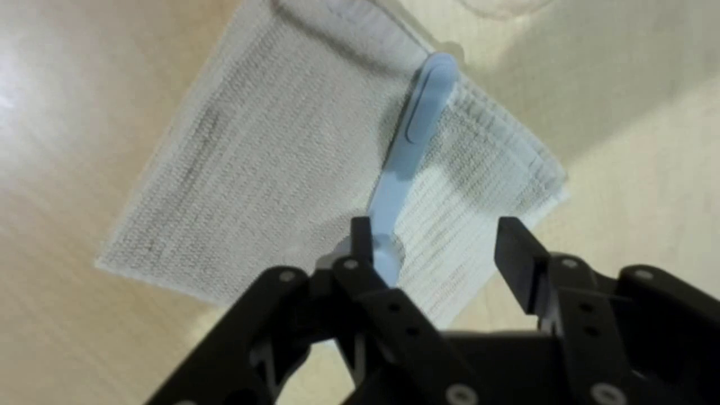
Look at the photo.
> distance camera the blue utensil @ column 401, row 158
A: 0.230 m
B: 0.364 m
A
> Pixel column 477, row 58 — depth?
A: 0.124 m
B: 0.231 m
B
> how about pixel column 241, row 229, is it farther than 0.41 m from the camera
A: No
B: Yes
A
> How much distance separates the camera from pixel column 418, row 134?
A: 0.226 m
B: 0.419 m
A
> Can you tell me whether pixel column 446, row 214 or pixel column 223, row 35 is closer to the camera?
A: pixel column 223, row 35
B: pixel column 446, row 214
A
> how far is it pixel column 188, row 122 to the blue utensil @ column 401, row 158
A: 0.112 m
B: 0.052 m
C: 0.241 m
A
> Pixel column 188, row 122 is how far from the camera?
A: 0.297 m
B: 0.431 m
C: 0.204 m
C
> Where along the depth axis is pixel column 1, row 291, counting from the camera?
A: 0.104 m
B: 0.453 m
C: 0.050 m
D: 0.217 m
D
